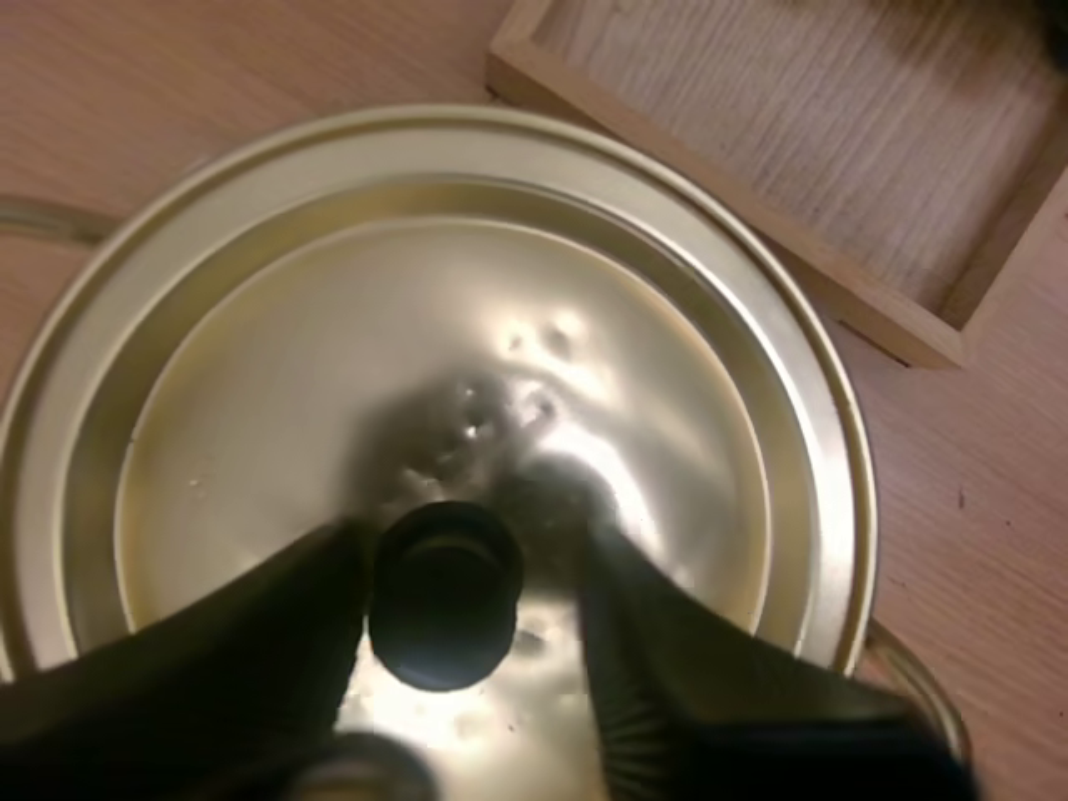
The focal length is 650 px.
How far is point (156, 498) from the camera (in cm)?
12.6
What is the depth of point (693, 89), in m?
0.186
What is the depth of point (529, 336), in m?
0.128
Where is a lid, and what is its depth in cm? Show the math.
Position in the image: (387, 312)
Opposite edges: (43, 331), (872, 563)
Size in the image = sqrt((872 - 43)^2 + (563 - 331)^2) = 861 px
Actual size: about 16.4 cm
Depth = focal length * actual size / size in the image = 650 * 16.4 / 861 = 12.4 cm
